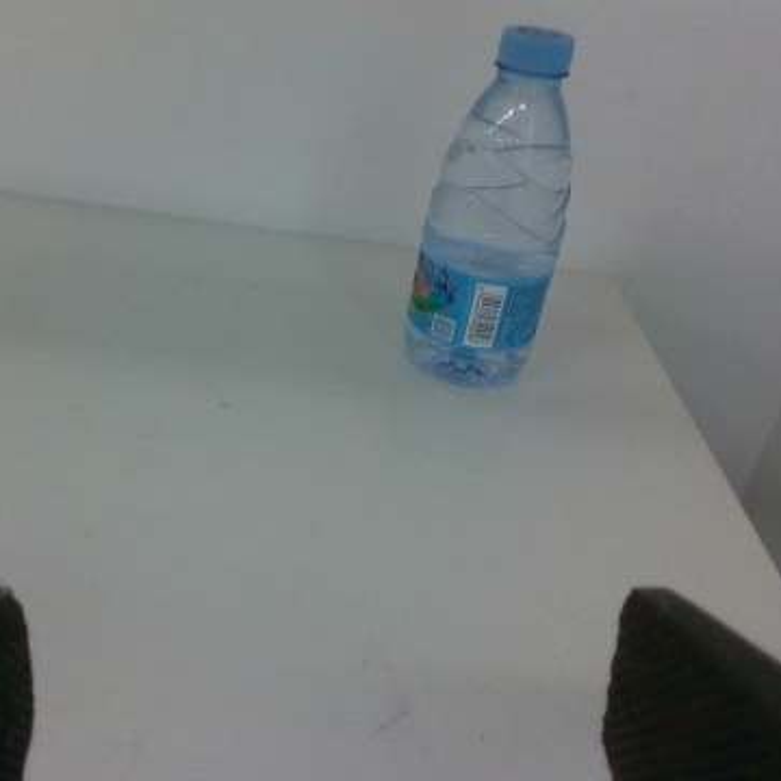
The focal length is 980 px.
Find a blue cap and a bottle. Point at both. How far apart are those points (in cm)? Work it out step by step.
Blue cap: at (532, 50), depth ≈ 42.1 cm
Bottle: at (495, 220), depth ≈ 44.8 cm
Gap across the image ≈ 6.8 cm
Depth gap = 44.8 − 42.1 = 2.7 cm
Total distance = √(gap across the image² + depth gap²) = √(6.8² + 2.7²) = 7.3 cm
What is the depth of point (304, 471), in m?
0.413
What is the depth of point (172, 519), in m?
0.375
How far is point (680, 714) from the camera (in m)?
0.100
